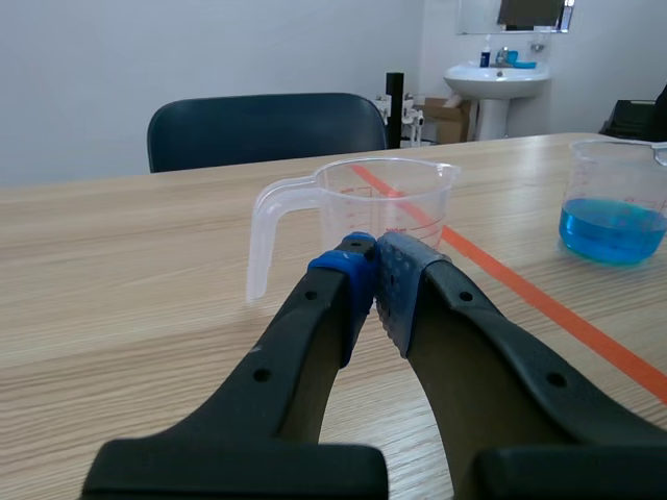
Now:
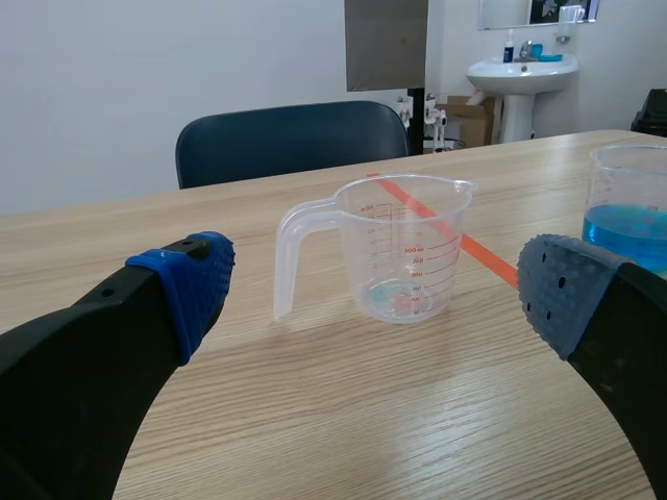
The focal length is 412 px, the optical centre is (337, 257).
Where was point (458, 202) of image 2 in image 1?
[441, 185]
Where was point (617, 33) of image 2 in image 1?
[588, 45]
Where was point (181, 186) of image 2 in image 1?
[152, 170]
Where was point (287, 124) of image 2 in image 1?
[264, 112]
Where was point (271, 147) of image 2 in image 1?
[247, 134]
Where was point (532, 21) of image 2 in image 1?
[507, 28]
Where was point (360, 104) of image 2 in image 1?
[340, 96]
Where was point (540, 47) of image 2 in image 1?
[515, 54]
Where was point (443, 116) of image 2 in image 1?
[420, 116]
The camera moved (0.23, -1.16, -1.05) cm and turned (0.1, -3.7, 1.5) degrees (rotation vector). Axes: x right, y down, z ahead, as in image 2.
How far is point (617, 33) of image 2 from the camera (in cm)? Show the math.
Match in image 1: (588, 45)
Lens distortion: small
With the camera's turn undone = (588, 45) rotated by (-0.1, 3.7, -1.5) degrees = (620, 30)
Parallax in x = 620 - 617 = 3 px, too small to triangulate
Estimated depth: about 196.7 cm
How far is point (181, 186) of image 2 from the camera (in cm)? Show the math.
Match in image 1: (152, 170)
Lens distortion: small
With the camera's turn undone = (152, 170) rotated by (-0.1, 3.7, -1.5) degrees = (181, 177)
Parallax in y = 177 - 186 = -9 px, too small to triangulate
Estimated depth: about 70.8 cm
